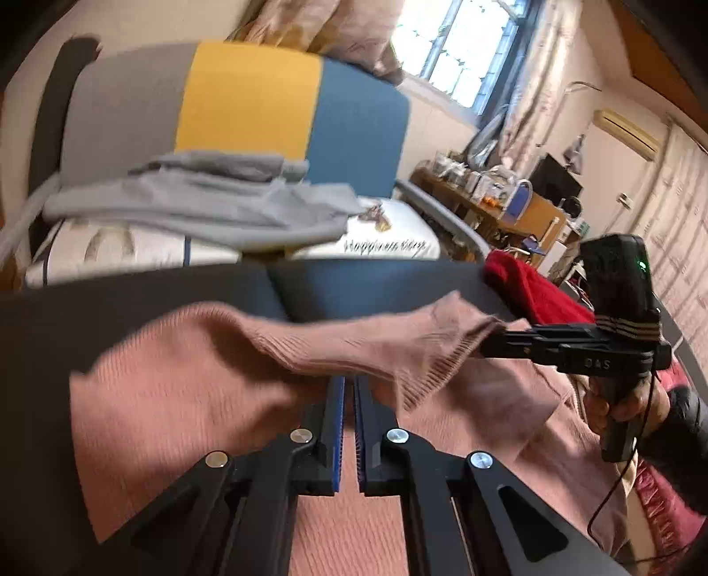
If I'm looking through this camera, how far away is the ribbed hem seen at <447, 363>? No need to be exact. 15 cm
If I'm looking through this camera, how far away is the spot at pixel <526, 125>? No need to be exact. 106 cm
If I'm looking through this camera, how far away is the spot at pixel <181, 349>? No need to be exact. 15 cm
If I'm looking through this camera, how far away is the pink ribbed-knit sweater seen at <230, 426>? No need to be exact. 13 cm
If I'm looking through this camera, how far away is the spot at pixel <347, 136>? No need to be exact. 72 cm
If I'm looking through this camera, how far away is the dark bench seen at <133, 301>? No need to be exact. 20 cm
